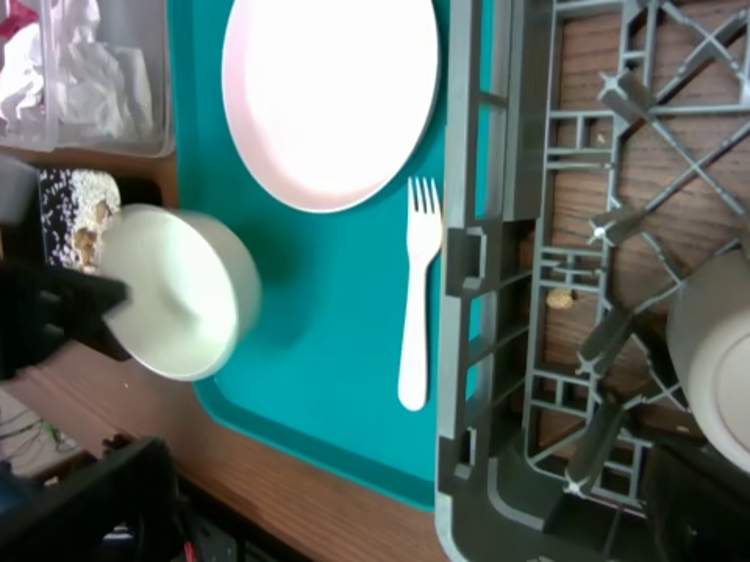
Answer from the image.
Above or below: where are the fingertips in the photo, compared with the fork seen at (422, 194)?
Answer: The fingertips appear below the fork seen at (422, 194) in the photo.
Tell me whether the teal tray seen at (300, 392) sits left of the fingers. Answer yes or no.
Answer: yes
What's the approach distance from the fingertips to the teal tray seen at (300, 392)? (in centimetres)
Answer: Approx. 27 cm.
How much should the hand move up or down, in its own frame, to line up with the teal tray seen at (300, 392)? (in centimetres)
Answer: Go 19 cm down.
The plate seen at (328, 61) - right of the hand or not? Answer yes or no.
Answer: no
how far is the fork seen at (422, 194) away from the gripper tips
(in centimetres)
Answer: About 25 cm straight-line.
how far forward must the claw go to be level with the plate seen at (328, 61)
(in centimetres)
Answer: 30 cm more.
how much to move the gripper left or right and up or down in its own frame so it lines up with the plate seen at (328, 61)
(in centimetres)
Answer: The gripper should go 6 cm left and 6 cm up.
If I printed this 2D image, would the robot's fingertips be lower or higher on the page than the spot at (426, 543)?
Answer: In the 2D image, the robot's fingertips appear higher than the spot at (426, 543).
